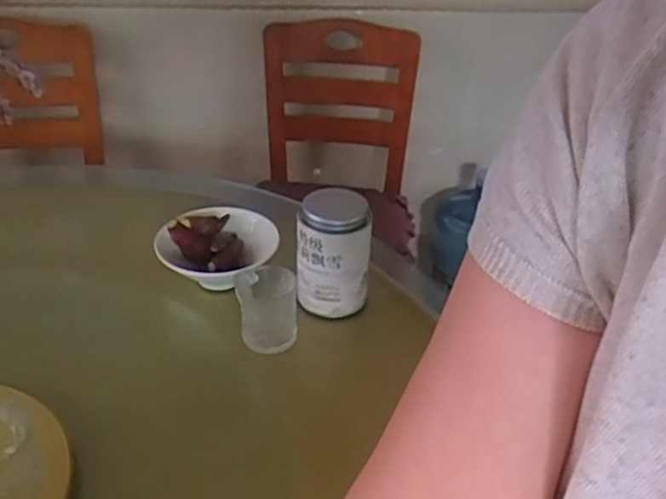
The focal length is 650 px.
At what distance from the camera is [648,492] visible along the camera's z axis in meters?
0.24

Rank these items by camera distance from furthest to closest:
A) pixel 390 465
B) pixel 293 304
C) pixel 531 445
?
pixel 293 304 → pixel 390 465 → pixel 531 445

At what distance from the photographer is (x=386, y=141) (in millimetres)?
1744

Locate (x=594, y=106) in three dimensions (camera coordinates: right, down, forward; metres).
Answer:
(0.099, -0.054, 0.245)

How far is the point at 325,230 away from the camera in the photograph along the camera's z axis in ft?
2.75

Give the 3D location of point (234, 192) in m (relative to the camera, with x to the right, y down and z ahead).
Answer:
(-0.180, -0.104, 1.190)

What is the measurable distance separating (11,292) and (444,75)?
123.0 cm

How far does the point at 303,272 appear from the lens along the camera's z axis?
0.88m

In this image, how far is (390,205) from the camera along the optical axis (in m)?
1.82

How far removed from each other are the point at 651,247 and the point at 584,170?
37 millimetres

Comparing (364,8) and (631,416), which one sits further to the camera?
(364,8)

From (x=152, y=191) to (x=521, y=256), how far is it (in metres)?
1.01

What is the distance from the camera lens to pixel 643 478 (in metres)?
0.24

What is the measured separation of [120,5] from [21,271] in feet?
3.79

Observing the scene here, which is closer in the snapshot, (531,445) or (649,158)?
(649,158)

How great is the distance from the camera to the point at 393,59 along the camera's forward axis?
163.4 cm

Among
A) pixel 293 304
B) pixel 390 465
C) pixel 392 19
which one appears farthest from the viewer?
pixel 392 19

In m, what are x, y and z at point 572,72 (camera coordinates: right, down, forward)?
(0.097, -0.071, 0.262)

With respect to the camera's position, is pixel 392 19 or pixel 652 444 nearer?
pixel 652 444

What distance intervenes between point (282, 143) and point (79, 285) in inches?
37.22

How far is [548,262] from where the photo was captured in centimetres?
26.1

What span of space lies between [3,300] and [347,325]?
467mm

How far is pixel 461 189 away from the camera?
196.2 cm
